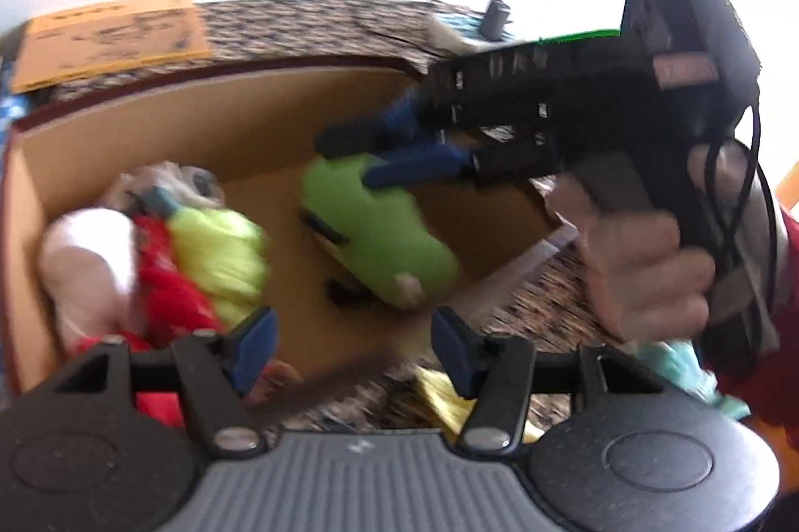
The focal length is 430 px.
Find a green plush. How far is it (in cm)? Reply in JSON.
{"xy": [377, 235], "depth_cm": 27.9}
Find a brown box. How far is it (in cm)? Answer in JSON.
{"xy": [243, 121], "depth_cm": 31.6}
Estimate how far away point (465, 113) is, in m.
0.145
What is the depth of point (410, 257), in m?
0.278
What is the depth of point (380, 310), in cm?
30.9
